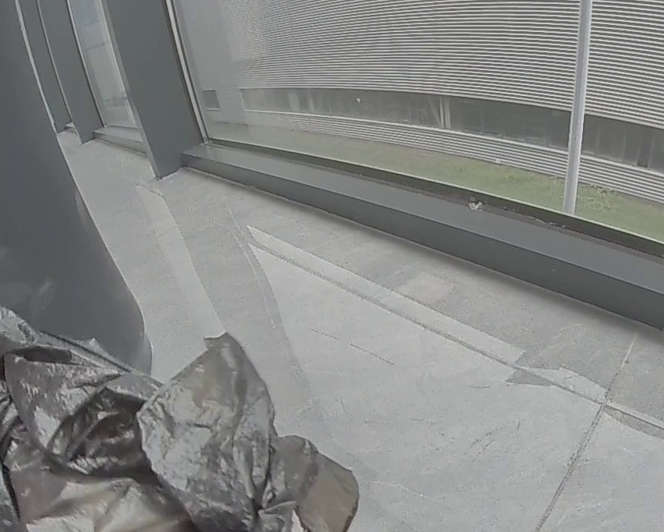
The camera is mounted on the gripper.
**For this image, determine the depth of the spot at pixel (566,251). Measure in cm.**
39.1 centimetres

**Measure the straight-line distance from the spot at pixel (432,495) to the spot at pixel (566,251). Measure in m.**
0.293 metres

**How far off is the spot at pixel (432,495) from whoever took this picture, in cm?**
27.2 centimetres

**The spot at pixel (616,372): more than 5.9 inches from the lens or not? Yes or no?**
yes

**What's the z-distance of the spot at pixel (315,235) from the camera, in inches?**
24.9 inches

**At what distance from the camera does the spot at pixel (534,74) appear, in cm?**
39.4 centimetres

